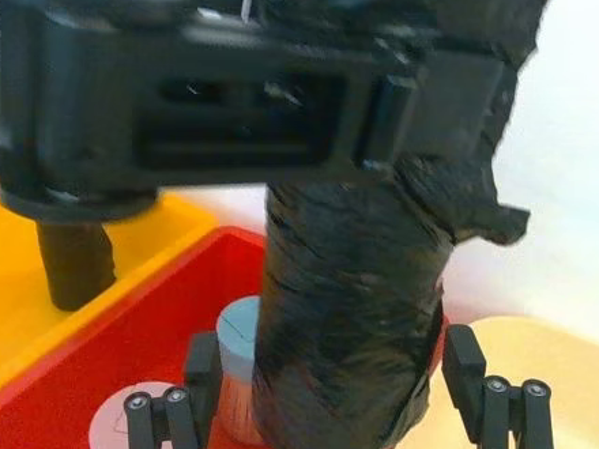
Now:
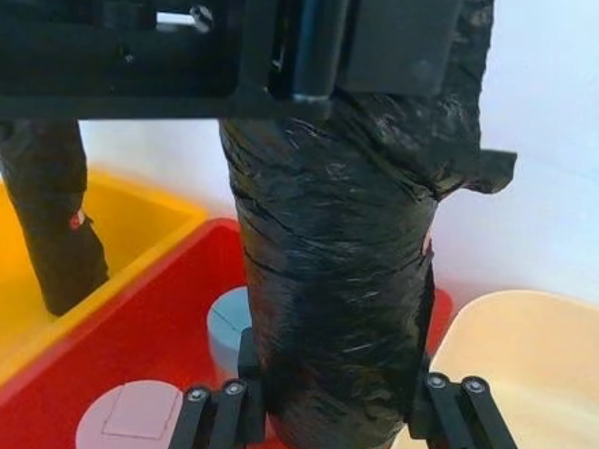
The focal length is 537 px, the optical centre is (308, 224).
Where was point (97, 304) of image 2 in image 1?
[108, 303]
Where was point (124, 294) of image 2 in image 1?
[135, 295]
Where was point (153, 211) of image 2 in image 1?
[163, 214]
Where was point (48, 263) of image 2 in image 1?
[60, 259]
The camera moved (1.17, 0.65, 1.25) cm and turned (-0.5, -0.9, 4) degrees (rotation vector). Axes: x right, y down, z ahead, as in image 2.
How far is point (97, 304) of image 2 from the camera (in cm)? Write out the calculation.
Same point in image 1: (108, 303)
Lens distortion: small
With the camera's turn undone = (108, 303) rotated by (0.5, 0.9, -4) degrees = (124, 311)
Disparity in x = 124 - 97 = 27 px
Pixels from centre = 124 - 308 = -184 px
Depth = (focal length * move right - pixels from centre * move ahead) / disparity = (537 * 1.17 - (-184) * 1.25) / 27 = (628.29 - (-230)) / 27 = 858.29 / 27 = 31.8 cm
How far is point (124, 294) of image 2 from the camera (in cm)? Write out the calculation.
Same point in image 1: (135, 295)
Lens distortion: small
With the camera's turn undone = (135, 295) rotated by (0.5, 0.9, -4) degrees = (150, 301)
Disparity in x = 150 - 124 = 26 px
Pixels from centre = 150 - 308 = -158 px
Depth = (focal length * move right - pixels from centre * move ahead) / disparity = (537 * 1.17 - (-158) * 1.25) / 26 = (628.29 - (-197.5)) / 26 = 825.79 / 26 = 31.8 cm
